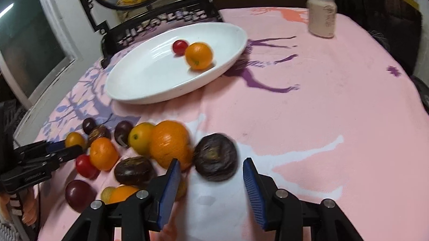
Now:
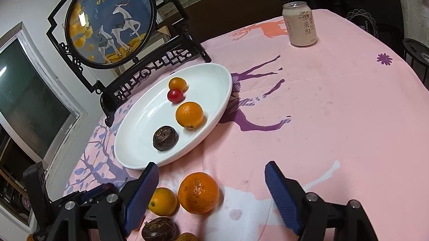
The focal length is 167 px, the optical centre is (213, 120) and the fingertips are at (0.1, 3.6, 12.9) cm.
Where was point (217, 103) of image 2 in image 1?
[226, 56]
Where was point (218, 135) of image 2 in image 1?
[221, 85]
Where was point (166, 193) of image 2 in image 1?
[152, 130]
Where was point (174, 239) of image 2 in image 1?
[150, 182]
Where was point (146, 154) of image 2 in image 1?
[138, 92]
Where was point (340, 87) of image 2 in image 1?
[350, 77]
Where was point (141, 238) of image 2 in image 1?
[112, 178]
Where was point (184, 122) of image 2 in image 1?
[191, 59]
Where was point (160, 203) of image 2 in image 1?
[145, 138]
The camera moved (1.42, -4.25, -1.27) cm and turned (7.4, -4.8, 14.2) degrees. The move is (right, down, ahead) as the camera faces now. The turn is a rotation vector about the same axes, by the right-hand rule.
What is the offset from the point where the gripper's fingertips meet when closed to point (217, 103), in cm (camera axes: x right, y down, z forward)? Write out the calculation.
Match in image 1: (226, 56)
Lens distortion: too large to triangulate
Depth by eye ≈ 26.7 cm
Right of the camera = (x - centre x) * depth / focal length = (217 - 213) * 26.7 / 167 = 0.6 cm
Down from the camera = (y - centre y) * depth / focal length = (103 - 120) * 26.7 / 167 = -2.7 cm
Offset = (right, down, depth) - fingertips = (0.6, -2.7, 26.7) - (0.1, 3.6, 12.9) = (0.5, -6.3, 13.8) cm
Would the fingertips close on that exact spot? no
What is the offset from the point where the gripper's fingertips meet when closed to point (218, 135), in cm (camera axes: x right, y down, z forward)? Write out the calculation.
Match in image 1: (221, 85)
Lens distortion: small
Corrected for the turn = (221, 85) rotated by (-7.4, 4.8, -14.2) degrees = (229, 104)
Parallax in y = 104 - 135 = -31 px
Pixels from centre = 104 - 120 = -16 px
Depth = (focal length * move down - pixels from centre * move ahead) / parallax = (167 * (-4.25) - (-16) * (-1.27)) / (-31) = (-709.75 - 20.32) / (-31) = -730.07 / (-31) = 23.6 cm
Right of the camera = (x - centre x) * depth / focal length = (218 - 213) * 23.6 / 167 = 0.7 cm
Down from the camera = (y - centre y) * depth / focal length = (135 - 120) * 23.6 / 167 = 2.1 cm
Offset = (right, down, depth) - fingertips = (0.7, 2.1, 23.6) - (0.1, 3.6, 12.9) = (0.6, -1.5, 10.7) cm
Would the fingertips close on that exact spot? no
